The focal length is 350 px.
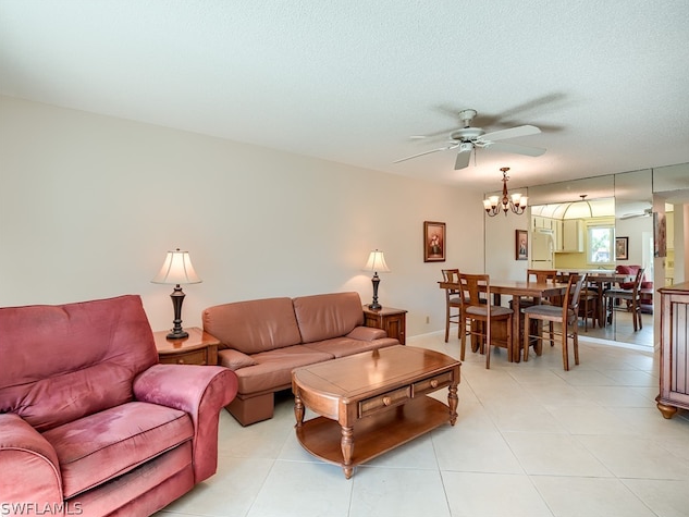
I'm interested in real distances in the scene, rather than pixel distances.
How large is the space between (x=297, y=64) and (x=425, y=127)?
4.65 feet

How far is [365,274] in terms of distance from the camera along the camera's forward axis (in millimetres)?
4586

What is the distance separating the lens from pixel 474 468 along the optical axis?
205 centimetres

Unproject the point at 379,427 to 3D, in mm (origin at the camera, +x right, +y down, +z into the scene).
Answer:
(237, 1148, 2355)

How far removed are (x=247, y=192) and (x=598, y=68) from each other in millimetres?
2970

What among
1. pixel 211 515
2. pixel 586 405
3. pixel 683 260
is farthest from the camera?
pixel 683 260

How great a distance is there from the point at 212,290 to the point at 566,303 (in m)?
3.71

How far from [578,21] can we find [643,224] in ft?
14.0

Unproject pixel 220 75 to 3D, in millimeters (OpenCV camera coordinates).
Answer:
(-792, -1167, 2204)

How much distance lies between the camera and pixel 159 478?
1610mm

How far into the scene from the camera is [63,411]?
5.61 feet

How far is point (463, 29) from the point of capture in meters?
1.75

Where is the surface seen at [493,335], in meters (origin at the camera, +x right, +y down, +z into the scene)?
(1.89, 0.98, 4.38)

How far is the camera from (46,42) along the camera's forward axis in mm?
1873

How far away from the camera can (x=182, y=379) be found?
1.89 meters

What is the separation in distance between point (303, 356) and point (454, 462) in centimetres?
138

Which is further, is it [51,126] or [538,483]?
[51,126]

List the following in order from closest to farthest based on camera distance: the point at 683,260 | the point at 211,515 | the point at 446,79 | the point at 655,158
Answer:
the point at 211,515 < the point at 446,79 < the point at 655,158 < the point at 683,260

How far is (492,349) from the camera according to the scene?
463 cm

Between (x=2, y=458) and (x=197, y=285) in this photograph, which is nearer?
(x=2, y=458)

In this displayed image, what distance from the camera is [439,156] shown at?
3.96 metres

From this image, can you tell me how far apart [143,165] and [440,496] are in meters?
3.25

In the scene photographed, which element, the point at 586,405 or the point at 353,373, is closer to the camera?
the point at 353,373
